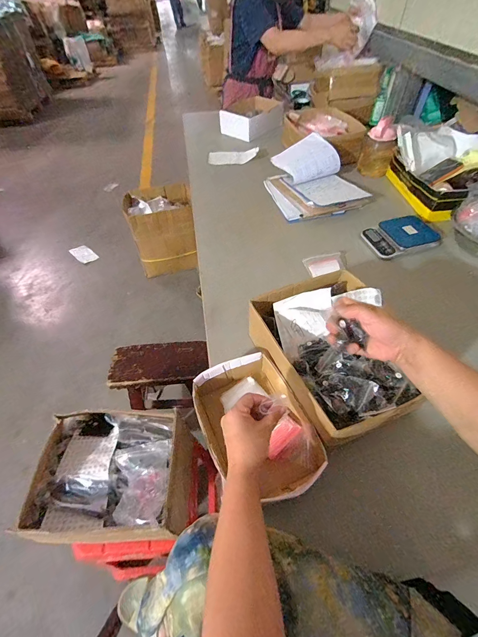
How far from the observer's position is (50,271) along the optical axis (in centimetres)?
246.1

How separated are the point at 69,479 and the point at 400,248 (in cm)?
107.0

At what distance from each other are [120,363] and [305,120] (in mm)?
1374

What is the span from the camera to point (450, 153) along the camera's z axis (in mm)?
1136

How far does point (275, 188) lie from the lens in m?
1.197

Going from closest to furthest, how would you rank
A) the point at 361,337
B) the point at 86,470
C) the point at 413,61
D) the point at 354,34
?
1. the point at 361,337
2. the point at 86,470
3. the point at 413,61
4. the point at 354,34

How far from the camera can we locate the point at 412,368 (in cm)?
42.8

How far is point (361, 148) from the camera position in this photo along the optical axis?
4.218 feet

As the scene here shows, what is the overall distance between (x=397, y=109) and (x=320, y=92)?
0.395 m

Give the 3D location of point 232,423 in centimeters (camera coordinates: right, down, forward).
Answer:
(-0.9, 14.8, 42.1)

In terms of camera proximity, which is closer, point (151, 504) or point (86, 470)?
point (151, 504)

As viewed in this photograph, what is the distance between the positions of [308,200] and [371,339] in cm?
74.4

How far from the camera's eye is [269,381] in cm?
64.9

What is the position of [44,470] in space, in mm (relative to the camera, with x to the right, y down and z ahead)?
(-441, 344, 676)

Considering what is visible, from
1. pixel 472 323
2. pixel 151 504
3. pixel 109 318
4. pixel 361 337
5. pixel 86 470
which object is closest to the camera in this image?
pixel 361 337

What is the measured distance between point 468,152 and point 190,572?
1.444 m

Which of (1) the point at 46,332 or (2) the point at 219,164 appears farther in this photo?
(1) the point at 46,332

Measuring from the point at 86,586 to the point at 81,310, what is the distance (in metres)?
1.501

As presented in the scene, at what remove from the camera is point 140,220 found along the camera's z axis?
191.3 centimetres

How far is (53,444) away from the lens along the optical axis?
2.364ft

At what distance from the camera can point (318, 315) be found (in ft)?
2.103

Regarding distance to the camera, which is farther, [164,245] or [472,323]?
[164,245]

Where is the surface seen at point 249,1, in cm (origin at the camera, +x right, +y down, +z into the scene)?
(5.3, -157.5, 148.2)
